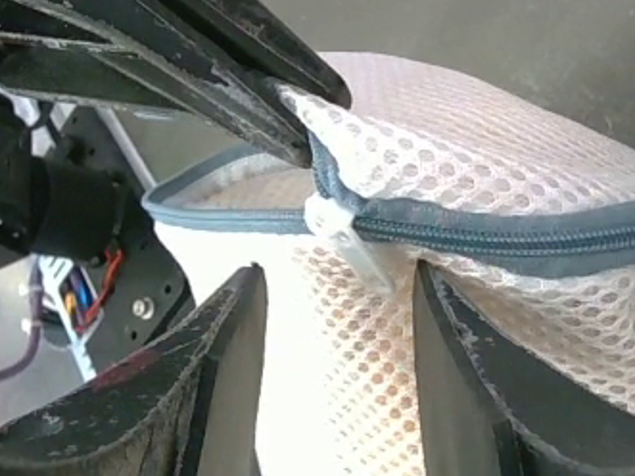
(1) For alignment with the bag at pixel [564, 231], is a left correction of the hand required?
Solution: no
